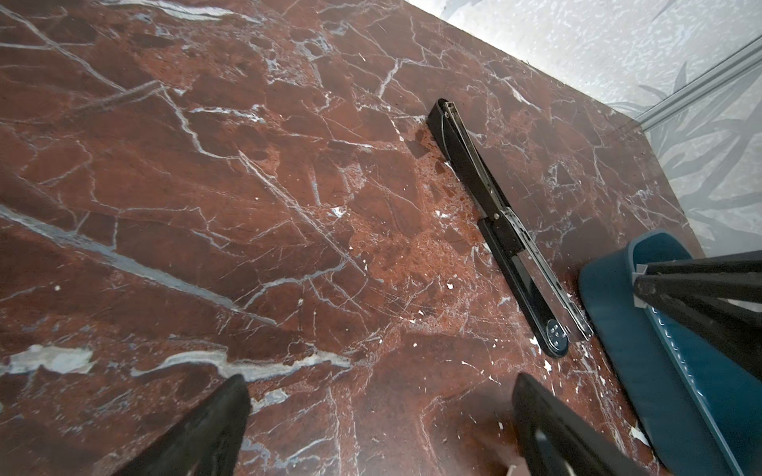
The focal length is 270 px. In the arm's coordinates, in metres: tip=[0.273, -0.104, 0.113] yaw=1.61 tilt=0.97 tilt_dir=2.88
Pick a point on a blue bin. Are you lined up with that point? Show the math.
Blue bin: pixel (694, 395)
Going straight down, the gripper lands at: (314, 382)
Gap right in the image ≈ 0.327 m
Gap up in the image ≈ -0.016 m
Image right, in the arm's axes = (cos(yaw), sin(yaw)) = (cos(1.61), sin(1.61)) = (-0.039, 0.999)
Image up, in the arm's axes = (-sin(yaw), cos(yaw)) = (-0.999, -0.039)
Move = gap right × image right + gap up × image up = 0.327 × (-0.039, 0.999) + (-0.016) × (-0.999, -0.039) = (0.003, 0.327) m
Goal = tip + move = (0.273, -0.104) + (0.003, 0.327) = (0.276, 0.223) m
Distance to move = √(0.003² + 0.327²) = 0.327 m
Lined up (within 0.02 m)? 0.327 ≥ 0.02, so no
